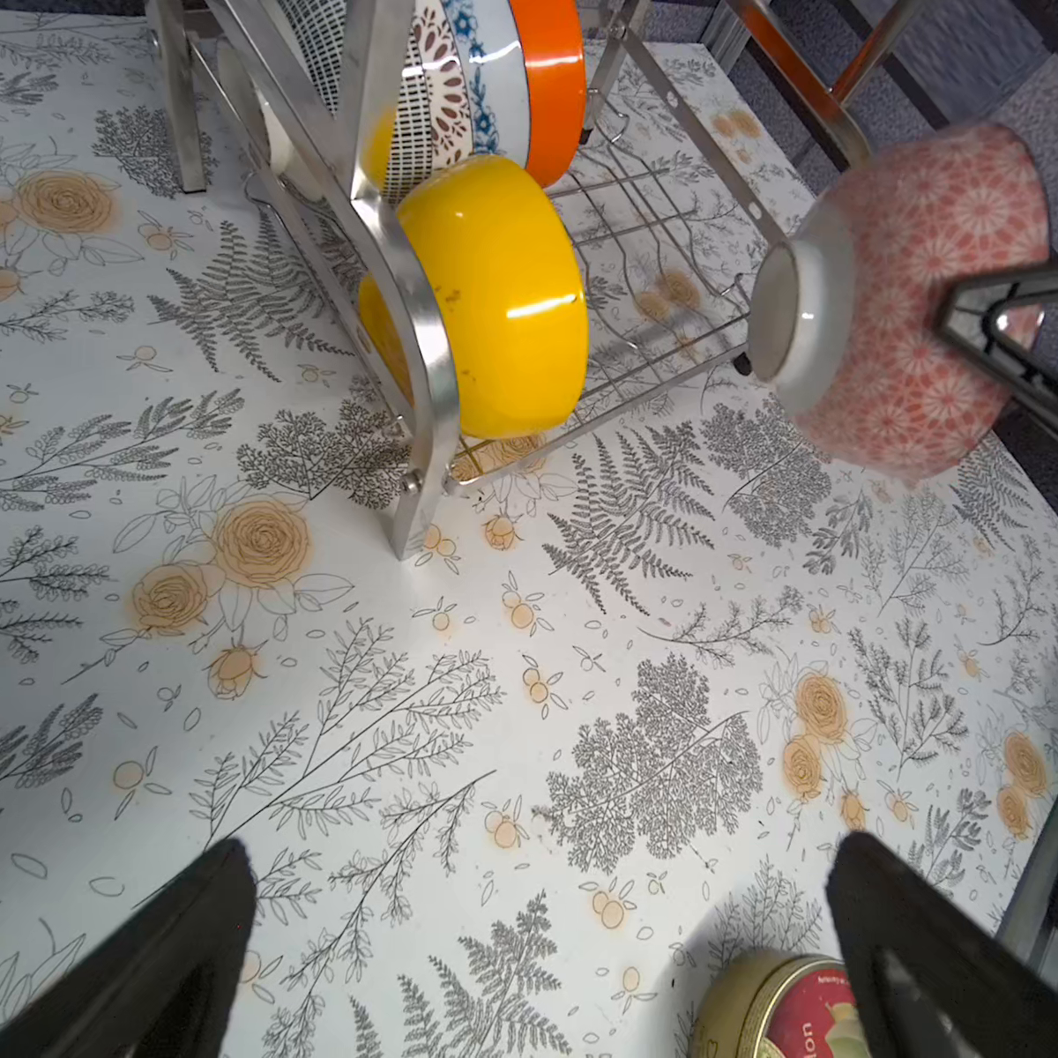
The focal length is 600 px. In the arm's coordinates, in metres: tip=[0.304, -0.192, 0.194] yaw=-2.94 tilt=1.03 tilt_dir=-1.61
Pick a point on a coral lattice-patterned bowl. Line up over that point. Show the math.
Coral lattice-patterned bowl: at (908, 301)
Going straight down, the gripper lands at: (373, 875)
Error right in the picture ≈ 0.109 m
Error up in the picture ≈ 0.139 m
Picture right, in the arm's axes = (cos(yaw), sin(yaw)) = (cos(-2.94), sin(-2.94)) = (-0.980, -0.200)
Picture up, in the arm's axes = (-sin(yaw), cos(yaw)) = (0.200, -0.980)
Move = error right × picture right + error up × picture up = 0.109 × (-0.980, -0.200) + 0.139 × (0.200, -0.980) = (-0.079, -0.158) m
Target = tip + move = (0.304, -0.192) + (-0.079, -0.158) = (0.225, -0.350) m
Distance to move = √((-0.079)² + (-0.158)²) = 0.177 m
Already lined up (within 0.02 m)? 0.177 ≥ 0.02, so no
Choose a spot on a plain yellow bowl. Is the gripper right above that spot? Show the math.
Plain yellow bowl: at (494, 293)
Going straight down, the gripper lands at: (373, 875)
Error right in the picture ≈ 0.000 m
Error up in the picture ≈ 0.170 m
Picture right, in the arm's axes = (cos(yaw), sin(yaw)) = (cos(-2.94), sin(-2.94)) = (-0.980, -0.200)
Picture up, in the arm's axes = (-sin(yaw), cos(yaw)) = (0.200, -0.980)
Move = error right × picture right + error up × picture up = 0.000 × (-0.980, -0.200) + 0.170 × (0.200, -0.980) = (0.034, -0.167) m
Target = tip + move = (0.304, -0.192) + (0.034, -0.167) = (0.338, -0.359) m
Distance to move = √(0.034² + (-0.167)²) = 0.170 m
Lined up (within 0.02 m)? 0.170 ≥ 0.02, so no
